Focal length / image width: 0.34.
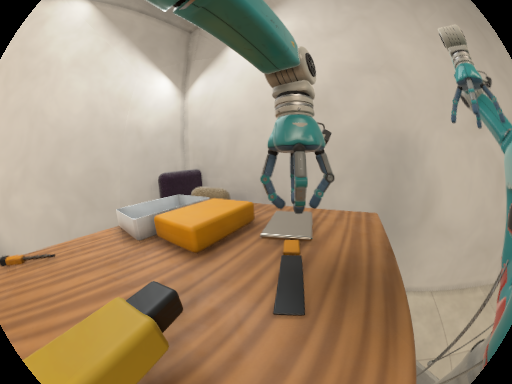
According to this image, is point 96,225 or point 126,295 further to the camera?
point 96,225

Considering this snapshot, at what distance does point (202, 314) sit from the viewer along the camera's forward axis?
0.15 metres

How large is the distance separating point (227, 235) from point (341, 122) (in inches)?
36.30

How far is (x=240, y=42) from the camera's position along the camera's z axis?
14.2 centimetres

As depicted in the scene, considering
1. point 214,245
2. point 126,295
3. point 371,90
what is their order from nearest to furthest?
point 126,295 → point 214,245 → point 371,90

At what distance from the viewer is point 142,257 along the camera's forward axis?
0.26 metres

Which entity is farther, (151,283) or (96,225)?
(96,225)

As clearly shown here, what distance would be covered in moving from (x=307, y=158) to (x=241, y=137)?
1.716 feet

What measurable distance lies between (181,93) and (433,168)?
2190 mm

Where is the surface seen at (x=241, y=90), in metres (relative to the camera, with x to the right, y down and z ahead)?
(-0.112, -0.786, 1.186)

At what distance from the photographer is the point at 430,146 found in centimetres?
61.5

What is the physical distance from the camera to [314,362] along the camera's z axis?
0.292 feet

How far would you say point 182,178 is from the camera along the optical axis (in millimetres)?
1358

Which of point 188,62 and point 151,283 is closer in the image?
point 151,283

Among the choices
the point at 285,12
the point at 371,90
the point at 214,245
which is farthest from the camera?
the point at 285,12

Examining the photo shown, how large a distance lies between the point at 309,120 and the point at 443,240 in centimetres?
126.8

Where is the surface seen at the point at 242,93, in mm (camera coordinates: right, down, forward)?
(-104, -757, 1187)

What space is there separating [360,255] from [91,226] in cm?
153.4

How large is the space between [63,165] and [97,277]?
120.2 cm

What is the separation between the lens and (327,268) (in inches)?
9.06

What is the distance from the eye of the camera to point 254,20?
108 mm

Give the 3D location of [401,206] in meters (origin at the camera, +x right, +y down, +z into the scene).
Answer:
(0.861, 0.086, 0.773)

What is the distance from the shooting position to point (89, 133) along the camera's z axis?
799mm
